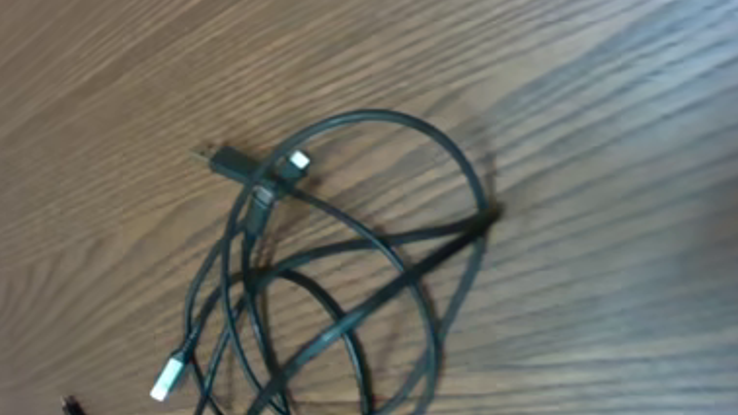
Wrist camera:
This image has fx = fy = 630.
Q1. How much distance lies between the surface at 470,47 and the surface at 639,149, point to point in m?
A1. 0.079

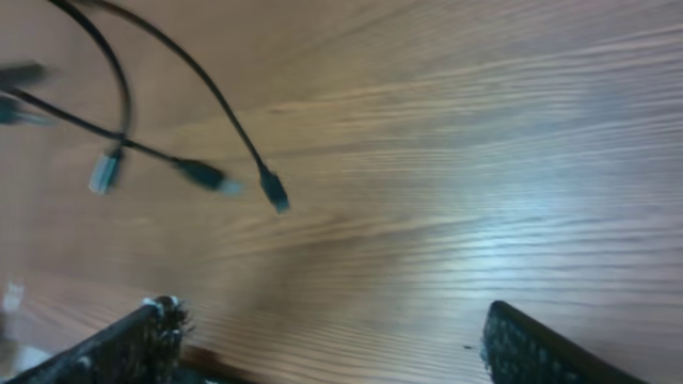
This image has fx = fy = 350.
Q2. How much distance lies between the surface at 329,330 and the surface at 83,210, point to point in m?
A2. 0.615

